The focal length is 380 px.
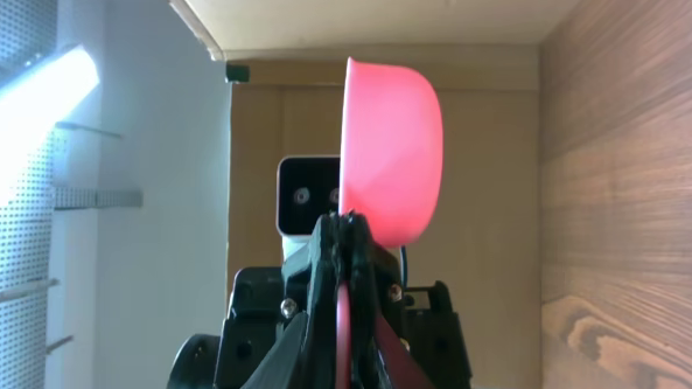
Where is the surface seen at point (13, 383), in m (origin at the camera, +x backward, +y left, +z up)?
(-1.582, 1.416, -0.804)

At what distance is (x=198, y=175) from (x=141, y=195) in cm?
35.0

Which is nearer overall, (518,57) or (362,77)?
(362,77)

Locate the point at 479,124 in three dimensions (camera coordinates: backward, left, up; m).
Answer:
(-0.865, -0.303, 0.160)

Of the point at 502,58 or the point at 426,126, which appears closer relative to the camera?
the point at 426,126

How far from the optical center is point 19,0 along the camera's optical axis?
5.000 feet

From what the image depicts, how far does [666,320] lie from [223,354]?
22.93 inches

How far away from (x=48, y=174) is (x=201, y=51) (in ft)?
3.29

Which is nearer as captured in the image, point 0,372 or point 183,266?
point 0,372

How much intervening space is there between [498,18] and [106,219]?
2.22 metres

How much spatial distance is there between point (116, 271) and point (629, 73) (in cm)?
241.6

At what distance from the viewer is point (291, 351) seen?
7.1cm

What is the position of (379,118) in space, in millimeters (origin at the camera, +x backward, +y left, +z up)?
(-124, -11, 25)

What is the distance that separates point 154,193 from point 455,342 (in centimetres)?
228.8

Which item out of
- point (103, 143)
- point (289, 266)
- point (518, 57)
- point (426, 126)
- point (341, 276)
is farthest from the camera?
point (103, 143)

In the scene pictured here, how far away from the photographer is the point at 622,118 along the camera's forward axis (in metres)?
0.58

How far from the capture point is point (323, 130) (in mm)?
913

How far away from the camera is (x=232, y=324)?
0.514 ft

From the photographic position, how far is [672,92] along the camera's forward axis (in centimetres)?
48.6

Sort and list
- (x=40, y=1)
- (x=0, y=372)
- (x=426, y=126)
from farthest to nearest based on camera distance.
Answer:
1. (x=40, y=1)
2. (x=0, y=372)
3. (x=426, y=126)

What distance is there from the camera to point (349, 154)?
0.12 m

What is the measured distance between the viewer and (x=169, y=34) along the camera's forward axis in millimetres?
2138

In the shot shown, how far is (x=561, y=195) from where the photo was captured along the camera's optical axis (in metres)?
0.76
